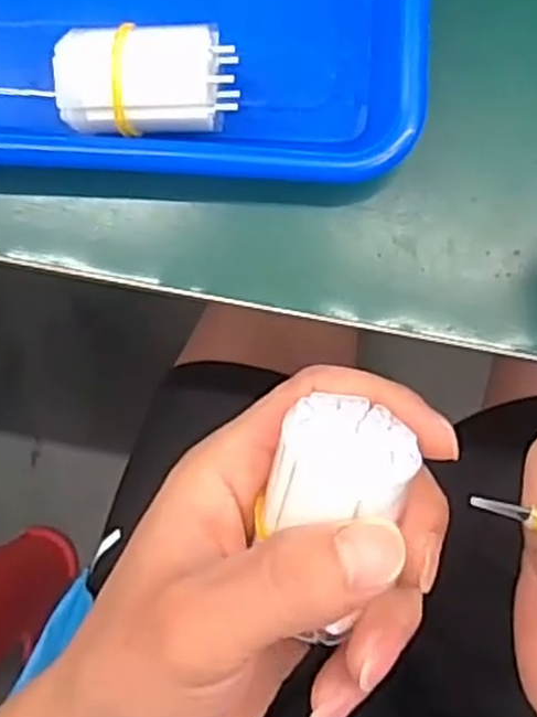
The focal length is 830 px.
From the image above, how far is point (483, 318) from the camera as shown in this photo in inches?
12.78

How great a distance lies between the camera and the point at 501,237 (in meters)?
0.324

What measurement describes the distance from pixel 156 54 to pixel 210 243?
0.255 feet

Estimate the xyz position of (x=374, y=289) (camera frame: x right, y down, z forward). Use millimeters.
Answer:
(42, -29, 328)

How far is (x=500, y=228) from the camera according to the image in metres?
0.324

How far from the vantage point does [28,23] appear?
0.333 meters

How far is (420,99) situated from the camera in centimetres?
29.8

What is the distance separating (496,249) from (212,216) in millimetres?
115

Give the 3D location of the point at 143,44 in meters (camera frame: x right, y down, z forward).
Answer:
(-0.044, -0.112, 0.283)

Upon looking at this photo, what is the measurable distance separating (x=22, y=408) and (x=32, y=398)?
0.017 metres

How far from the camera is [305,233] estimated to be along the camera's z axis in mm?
331

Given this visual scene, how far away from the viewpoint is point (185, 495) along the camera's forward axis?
9.73 inches

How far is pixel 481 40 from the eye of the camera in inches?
12.82

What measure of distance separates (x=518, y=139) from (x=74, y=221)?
0.183 m

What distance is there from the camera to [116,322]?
3.498 feet

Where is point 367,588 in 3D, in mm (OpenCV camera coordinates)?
(25, 56, 213)
